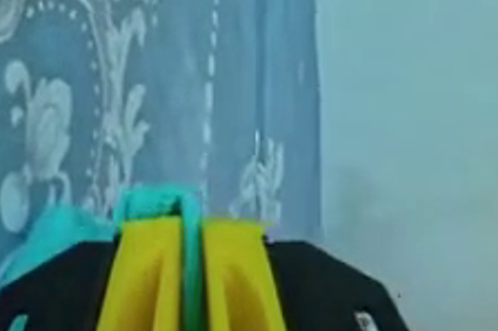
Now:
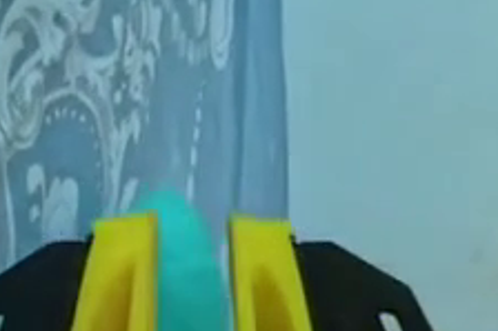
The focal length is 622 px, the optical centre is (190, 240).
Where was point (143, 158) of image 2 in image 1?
[150, 63]
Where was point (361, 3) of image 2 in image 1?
out of view
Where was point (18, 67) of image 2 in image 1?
out of view
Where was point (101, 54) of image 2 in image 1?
out of view
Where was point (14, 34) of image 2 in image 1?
out of view
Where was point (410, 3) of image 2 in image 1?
out of view
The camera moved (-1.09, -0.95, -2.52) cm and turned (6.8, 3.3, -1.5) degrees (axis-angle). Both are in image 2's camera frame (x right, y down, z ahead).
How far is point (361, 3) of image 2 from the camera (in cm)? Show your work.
Match in image 1: out of view, so can't triangulate
Depth by eye ≈ 81.7 cm
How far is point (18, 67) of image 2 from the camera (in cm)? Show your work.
Match in image 1: out of view, so can't triangulate
Depth by eye ≈ 19.8 cm
